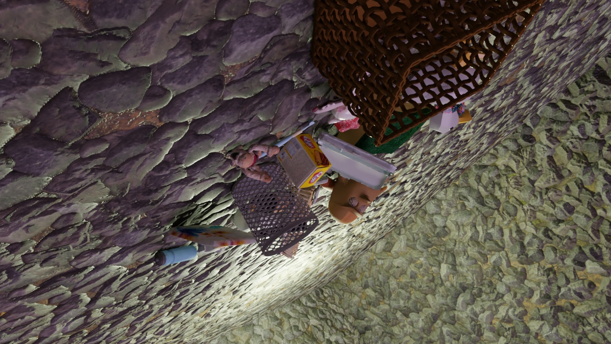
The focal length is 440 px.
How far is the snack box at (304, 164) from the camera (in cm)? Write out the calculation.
Edge pixels: (286, 142), (315, 184)
Actual size across the line of sight ≈ 12.3 cm
Size in pixels = sqrt((315 - 286)^2 + (184 - 142)^2) = 51 px
Depth = focal length * actual size / size in pixels = 440 * 12.3 / 51 = 106.1 cm
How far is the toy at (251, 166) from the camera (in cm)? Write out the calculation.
Edge pixels: (228, 153), (277, 153)
Actual size across the line of sight ≈ 10.5 cm
Size in pixels = 277 - 228 = 49 px
Depth = focal length * actual size / size in pixels = 440 * 10.5 / 49 = 94.3 cm
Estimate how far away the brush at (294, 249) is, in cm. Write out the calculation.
Edge pixels: (309, 187), (289, 258)
Actual size across the line of sight ≈ 22.8 cm
Size in pixels = sqrt((309 - 289)^2 + (258 - 187)^2) = 74 px
Depth = focal length * actual size / size in pixels = 440 * 22.8 / 74 = 135.6 cm
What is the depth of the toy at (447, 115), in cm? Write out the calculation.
Edge pixels: (483, 53), (431, 129)
Actual size across the line of sight ≈ 23.1 cm
Size in pixels = sqrt((483 - 431)^2 + (129 - 53)^2) = 92 px
Depth = focal length * actual size / size in pixels = 440 * 23.1 / 92 = 110.5 cm
